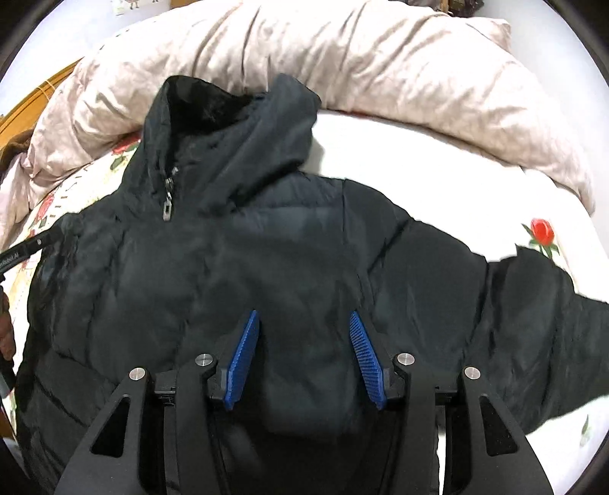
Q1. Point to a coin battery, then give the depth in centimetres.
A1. I can't spot any coin battery.

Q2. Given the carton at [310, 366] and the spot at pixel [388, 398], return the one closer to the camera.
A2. I don't see any carton in this image.

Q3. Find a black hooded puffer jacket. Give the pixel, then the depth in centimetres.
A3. [266, 236], 16.0 centimetres

